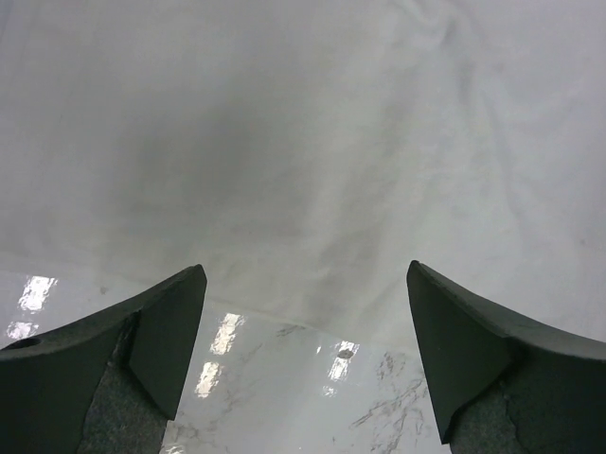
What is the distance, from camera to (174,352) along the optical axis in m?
0.12

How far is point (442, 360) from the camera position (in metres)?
0.11

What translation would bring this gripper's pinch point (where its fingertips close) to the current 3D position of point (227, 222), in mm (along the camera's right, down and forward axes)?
(-40, -22, 44)

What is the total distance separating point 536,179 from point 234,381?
25.0cm

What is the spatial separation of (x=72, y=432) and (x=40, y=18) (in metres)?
0.16

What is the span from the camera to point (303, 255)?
21.2cm

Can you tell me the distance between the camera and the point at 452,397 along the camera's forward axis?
10.4 cm

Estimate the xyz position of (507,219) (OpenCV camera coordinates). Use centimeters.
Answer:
(14.3, -0.6, 26.6)

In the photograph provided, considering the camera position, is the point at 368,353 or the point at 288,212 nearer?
the point at 288,212

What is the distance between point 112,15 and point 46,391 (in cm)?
16.0

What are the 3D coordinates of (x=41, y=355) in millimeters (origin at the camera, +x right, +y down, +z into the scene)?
(-46, 22, 63)

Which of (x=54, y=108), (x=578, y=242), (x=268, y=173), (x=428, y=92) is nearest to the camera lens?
(x=54, y=108)

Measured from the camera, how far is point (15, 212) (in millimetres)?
158

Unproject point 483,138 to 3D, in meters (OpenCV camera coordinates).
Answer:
(0.117, -0.060, 0.245)

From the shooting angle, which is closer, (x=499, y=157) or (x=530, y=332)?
(x=530, y=332)

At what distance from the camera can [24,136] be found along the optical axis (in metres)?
0.15

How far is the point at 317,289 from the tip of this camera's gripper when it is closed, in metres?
0.07

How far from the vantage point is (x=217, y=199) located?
18.9cm

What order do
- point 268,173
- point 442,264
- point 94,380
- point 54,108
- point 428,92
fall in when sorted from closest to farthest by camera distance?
point 94,380 < point 54,108 < point 268,173 < point 428,92 < point 442,264

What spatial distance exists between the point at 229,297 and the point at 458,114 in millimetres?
180

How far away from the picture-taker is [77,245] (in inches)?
6.66

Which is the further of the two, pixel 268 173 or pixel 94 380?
pixel 268 173

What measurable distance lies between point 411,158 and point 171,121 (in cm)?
13.8

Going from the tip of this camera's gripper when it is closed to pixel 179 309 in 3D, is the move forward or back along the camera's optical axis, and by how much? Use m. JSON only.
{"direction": "back", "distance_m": 0.029}

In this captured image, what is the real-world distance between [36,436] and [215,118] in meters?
0.15

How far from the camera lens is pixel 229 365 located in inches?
8.18

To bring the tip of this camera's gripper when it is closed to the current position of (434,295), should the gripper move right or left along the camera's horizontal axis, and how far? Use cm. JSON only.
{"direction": "right", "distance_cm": 4.2}
